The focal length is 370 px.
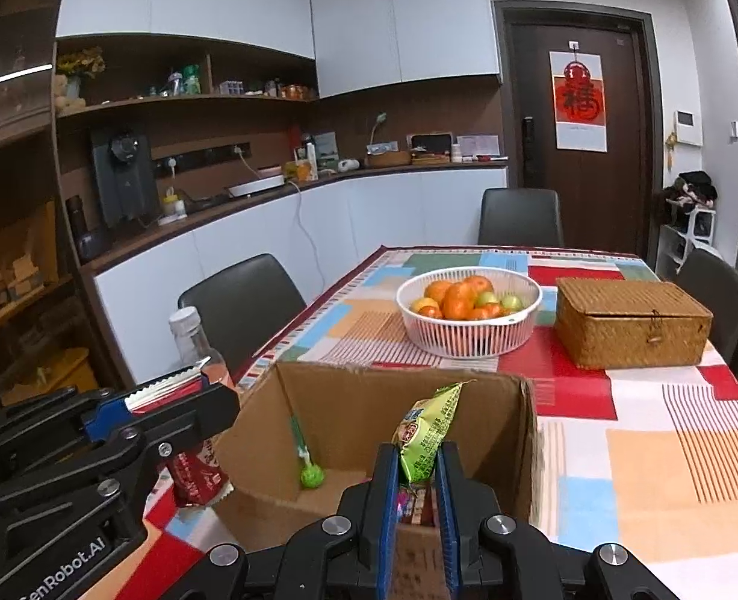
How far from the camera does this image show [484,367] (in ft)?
1.75

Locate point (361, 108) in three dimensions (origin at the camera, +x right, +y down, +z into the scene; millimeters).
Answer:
(-81, -1227, 2150)

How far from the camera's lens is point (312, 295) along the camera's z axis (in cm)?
177.5

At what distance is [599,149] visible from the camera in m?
1.87

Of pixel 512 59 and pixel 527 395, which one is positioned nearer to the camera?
pixel 527 395

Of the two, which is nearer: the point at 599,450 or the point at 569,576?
the point at 569,576

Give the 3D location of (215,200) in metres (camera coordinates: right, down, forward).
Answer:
(-0.687, -0.455, 1.526)

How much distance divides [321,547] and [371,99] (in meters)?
2.43

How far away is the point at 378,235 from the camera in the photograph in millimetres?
2161

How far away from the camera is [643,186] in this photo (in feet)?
5.91

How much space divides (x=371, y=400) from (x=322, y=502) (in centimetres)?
12.9

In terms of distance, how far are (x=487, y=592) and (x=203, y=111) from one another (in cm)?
194.2

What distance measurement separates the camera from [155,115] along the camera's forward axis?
4.117 ft

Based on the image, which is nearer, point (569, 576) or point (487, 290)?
point (569, 576)

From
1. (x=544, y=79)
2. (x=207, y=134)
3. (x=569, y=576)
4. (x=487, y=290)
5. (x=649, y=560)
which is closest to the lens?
(x=569, y=576)

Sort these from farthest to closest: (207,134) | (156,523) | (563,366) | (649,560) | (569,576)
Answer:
(207,134) > (563,366) > (156,523) > (649,560) > (569,576)

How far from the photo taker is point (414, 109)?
204.3 centimetres

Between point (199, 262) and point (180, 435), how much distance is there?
116.7cm

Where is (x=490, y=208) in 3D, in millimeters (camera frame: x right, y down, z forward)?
(551, -436, 1629)

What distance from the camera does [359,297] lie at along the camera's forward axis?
2.861 feet

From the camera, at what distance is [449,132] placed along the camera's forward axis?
6.648ft

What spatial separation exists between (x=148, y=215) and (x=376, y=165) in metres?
1.30

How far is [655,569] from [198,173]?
1.95m
